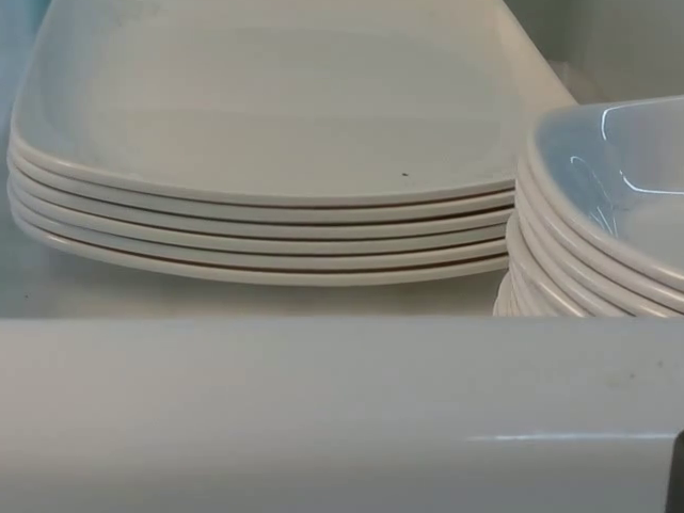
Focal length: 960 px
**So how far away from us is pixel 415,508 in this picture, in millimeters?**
118 millimeters

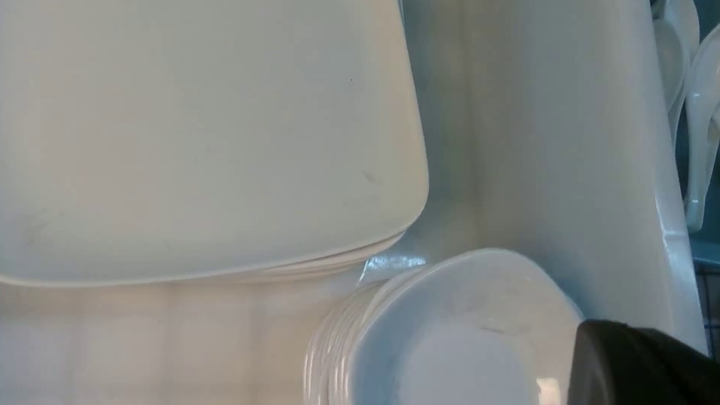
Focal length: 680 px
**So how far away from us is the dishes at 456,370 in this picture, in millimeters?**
320 millimeters

